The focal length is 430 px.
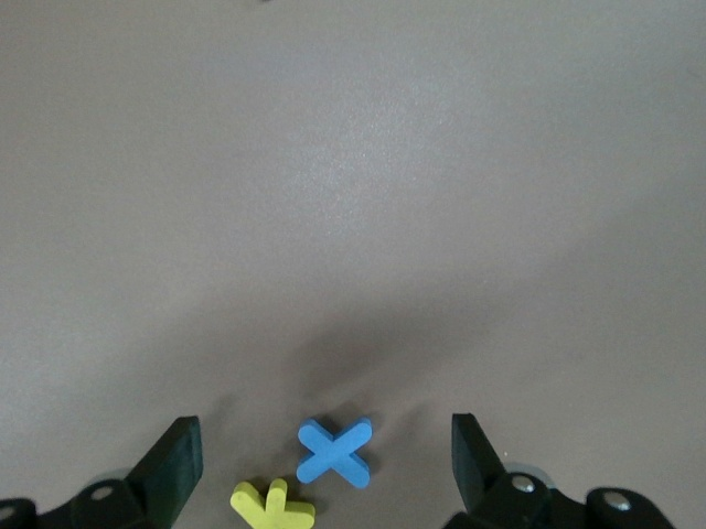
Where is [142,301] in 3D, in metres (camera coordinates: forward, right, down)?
(0.182, -0.091, 0.015)

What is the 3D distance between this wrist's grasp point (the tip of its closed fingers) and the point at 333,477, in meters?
0.042

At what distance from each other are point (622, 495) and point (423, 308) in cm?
10.2

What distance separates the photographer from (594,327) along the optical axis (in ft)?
0.626

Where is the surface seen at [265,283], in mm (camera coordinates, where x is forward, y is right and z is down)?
(184, -39, 8)

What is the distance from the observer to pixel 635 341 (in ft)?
0.629

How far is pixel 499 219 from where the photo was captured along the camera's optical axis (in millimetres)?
187

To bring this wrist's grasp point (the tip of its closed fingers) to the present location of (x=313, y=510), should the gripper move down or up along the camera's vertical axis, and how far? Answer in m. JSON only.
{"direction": "down", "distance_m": 0.048}

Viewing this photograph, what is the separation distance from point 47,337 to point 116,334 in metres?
0.029

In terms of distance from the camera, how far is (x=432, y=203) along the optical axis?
186mm

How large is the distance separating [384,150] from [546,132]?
0.072m

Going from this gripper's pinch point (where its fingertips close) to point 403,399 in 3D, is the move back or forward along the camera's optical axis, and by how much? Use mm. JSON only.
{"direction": "forward", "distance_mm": 24}

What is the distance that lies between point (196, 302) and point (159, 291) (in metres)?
0.017

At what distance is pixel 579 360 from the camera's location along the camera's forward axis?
19.1cm

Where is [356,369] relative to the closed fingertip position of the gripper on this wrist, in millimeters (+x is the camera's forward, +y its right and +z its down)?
(23, 11, -14)

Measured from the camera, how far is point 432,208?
0.610 feet

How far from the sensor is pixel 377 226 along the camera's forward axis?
0.185m

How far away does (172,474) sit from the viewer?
12.6 cm

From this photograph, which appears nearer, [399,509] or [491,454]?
[491,454]

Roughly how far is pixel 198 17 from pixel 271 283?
11.8 cm

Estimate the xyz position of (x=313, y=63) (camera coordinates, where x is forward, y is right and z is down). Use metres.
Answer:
(0.182, -0.018, -0.087)

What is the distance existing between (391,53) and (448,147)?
1.86 inches

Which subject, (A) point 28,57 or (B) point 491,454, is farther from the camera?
(A) point 28,57

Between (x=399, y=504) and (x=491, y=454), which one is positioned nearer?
(x=491, y=454)

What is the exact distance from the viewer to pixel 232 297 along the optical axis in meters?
0.183
